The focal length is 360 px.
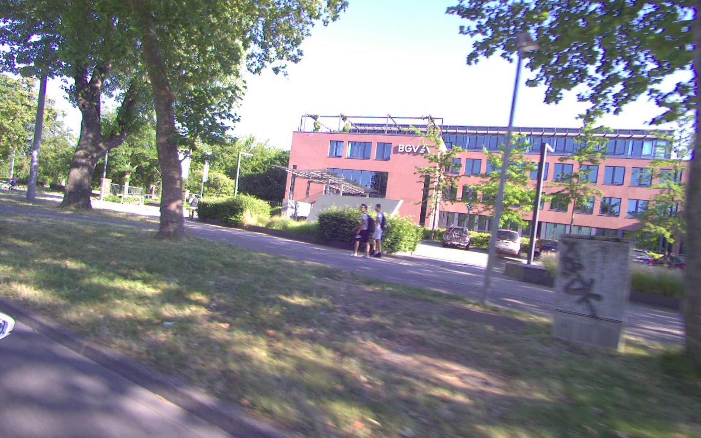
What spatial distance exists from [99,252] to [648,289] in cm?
1319

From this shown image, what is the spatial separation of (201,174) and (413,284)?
3872cm

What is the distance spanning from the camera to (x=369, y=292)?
6.91 m

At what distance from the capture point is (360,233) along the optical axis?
12078 mm

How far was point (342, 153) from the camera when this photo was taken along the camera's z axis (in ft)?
165

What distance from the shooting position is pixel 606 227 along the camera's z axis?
44.8 m

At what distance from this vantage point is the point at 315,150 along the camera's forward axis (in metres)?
51.9

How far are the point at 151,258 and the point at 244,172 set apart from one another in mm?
59278

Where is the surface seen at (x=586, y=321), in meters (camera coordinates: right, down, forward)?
(2.97, 1.13, 4.57)

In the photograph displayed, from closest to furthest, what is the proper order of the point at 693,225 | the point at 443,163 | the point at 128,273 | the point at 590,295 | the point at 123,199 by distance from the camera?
the point at 693,225 → the point at 590,295 → the point at 128,273 → the point at 443,163 → the point at 123,199

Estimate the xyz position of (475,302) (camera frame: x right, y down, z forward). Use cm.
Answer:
(227, 131, 661)

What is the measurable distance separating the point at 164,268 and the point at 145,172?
47.2m

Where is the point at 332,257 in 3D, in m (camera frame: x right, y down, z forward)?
(-0.62, 0.89, 11.48)

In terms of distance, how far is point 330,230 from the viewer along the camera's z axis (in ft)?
50.4

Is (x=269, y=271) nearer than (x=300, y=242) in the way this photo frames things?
Yes

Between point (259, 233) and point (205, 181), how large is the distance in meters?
22.7

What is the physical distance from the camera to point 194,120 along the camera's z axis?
33.5 ft

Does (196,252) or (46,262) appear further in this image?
(196,252)

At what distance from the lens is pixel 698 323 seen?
3648 millimetres

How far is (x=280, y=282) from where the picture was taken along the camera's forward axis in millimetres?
6750

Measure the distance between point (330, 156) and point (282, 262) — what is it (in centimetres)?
4382

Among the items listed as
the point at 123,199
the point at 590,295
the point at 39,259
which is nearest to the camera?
the point at 590,295
